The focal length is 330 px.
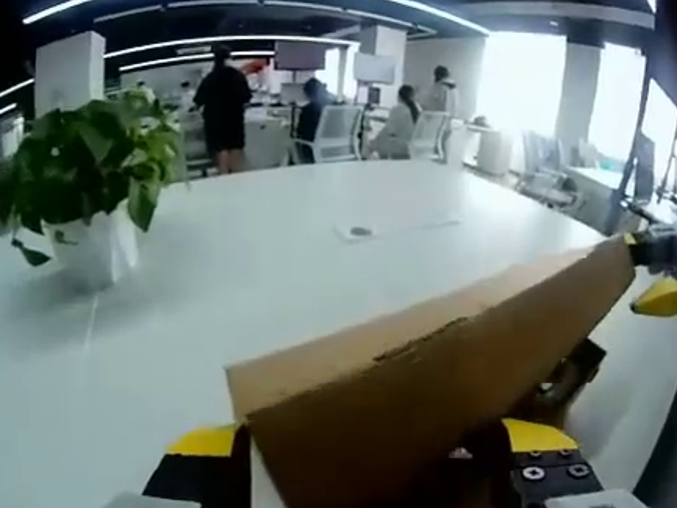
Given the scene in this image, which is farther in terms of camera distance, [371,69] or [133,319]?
[371,69]

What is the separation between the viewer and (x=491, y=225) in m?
0.72

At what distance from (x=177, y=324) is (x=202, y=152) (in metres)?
2.81

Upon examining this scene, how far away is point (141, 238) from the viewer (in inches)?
24.05

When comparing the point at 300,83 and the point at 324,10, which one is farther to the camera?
the point at 324,10

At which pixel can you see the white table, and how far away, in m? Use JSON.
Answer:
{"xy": [252, 268], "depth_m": 0.516}

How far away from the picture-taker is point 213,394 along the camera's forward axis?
0.29m

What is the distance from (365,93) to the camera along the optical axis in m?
3.63

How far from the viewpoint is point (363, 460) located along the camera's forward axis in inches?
3.44

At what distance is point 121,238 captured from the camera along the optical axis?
0.46 metres

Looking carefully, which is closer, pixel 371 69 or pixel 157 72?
pixel 371 69

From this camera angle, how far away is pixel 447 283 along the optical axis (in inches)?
19.22

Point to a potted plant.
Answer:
[80, 166]

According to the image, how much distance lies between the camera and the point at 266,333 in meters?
0.38

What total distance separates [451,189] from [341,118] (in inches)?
79.21

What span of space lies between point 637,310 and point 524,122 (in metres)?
5.46

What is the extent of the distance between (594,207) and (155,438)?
2725 mm

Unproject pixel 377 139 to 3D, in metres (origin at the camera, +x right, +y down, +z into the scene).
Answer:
(0.399, -1.235, 3.402)

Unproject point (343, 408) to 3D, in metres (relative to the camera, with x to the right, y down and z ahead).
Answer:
(0.001, 0.047, 0.093)
